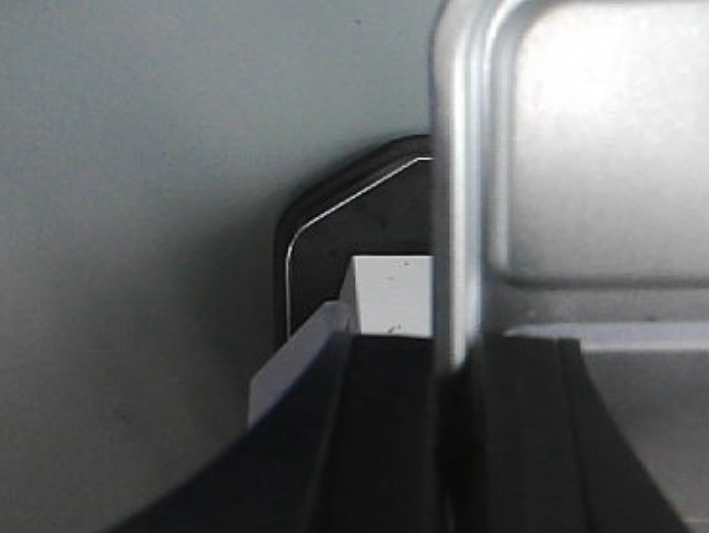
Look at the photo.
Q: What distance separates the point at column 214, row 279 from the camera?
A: 40.4 inches
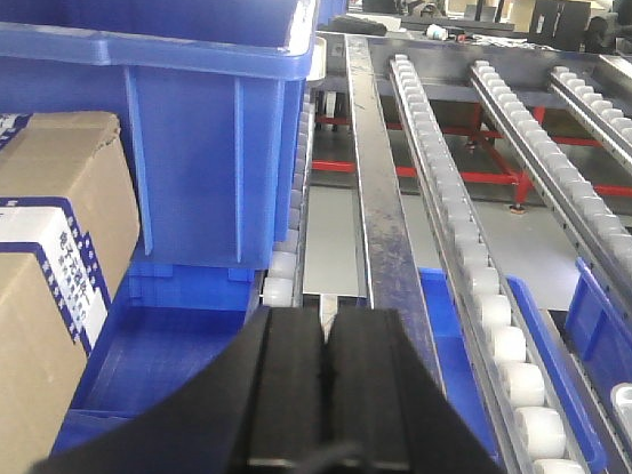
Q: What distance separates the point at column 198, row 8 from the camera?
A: 27.8 inches
